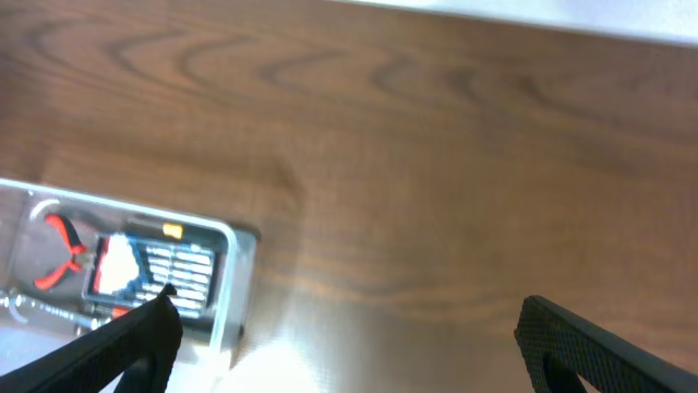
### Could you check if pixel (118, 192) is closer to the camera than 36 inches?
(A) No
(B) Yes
B

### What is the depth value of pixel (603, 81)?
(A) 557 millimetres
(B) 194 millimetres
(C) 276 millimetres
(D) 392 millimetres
D

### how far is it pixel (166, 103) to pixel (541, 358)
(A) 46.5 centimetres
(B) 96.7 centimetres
A

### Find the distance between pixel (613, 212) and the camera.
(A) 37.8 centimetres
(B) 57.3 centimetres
A

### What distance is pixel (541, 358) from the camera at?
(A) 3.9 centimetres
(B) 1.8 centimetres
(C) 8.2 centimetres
C

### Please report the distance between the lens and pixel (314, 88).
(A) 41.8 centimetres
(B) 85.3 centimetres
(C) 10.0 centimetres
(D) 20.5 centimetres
A

